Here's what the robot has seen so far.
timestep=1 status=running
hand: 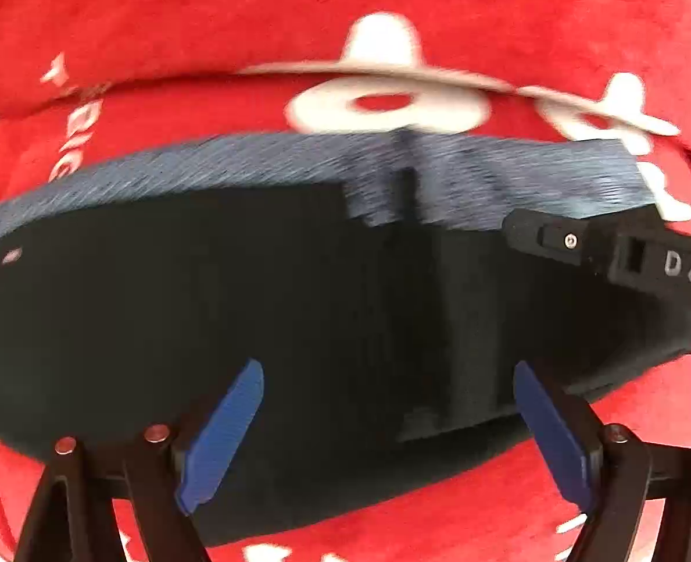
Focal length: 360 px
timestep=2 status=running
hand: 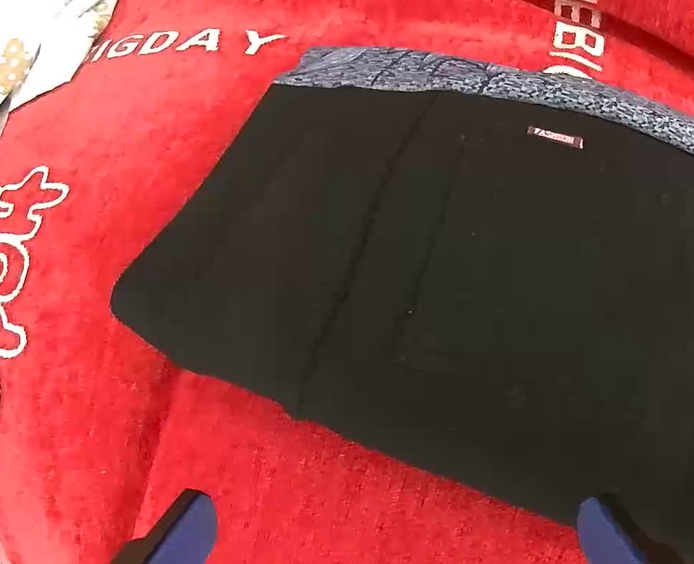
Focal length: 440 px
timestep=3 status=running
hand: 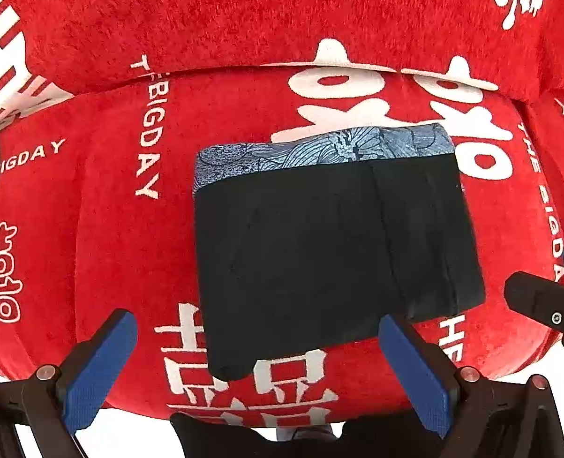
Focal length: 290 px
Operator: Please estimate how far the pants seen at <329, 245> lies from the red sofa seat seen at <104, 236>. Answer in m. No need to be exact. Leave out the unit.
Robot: 0.29
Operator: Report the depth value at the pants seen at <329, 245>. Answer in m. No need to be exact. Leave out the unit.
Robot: 0.25
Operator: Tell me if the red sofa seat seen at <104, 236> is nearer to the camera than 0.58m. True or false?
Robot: True.
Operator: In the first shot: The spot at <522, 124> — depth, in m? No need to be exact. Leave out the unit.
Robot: 0.24
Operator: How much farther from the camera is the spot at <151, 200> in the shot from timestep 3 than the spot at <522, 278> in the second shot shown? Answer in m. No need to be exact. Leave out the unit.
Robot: 0.19
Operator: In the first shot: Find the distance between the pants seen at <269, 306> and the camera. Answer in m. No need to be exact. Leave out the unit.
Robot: 0.18
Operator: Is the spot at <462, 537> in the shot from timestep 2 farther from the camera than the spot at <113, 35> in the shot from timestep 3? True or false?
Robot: False.
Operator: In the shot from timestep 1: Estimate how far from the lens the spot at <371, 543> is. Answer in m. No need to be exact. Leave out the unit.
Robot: 0.18
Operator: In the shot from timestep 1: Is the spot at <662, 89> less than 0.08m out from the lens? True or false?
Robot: False.
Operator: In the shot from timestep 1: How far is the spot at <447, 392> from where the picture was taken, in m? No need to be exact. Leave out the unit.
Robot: 0.18
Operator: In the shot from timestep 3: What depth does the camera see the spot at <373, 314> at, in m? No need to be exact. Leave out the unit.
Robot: 0.24
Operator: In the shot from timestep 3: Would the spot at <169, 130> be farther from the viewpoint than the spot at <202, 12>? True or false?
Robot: True.
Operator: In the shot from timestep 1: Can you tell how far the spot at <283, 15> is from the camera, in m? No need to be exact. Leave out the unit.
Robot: 0.18
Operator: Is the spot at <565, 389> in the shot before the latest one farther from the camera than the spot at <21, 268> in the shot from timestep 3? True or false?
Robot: False.
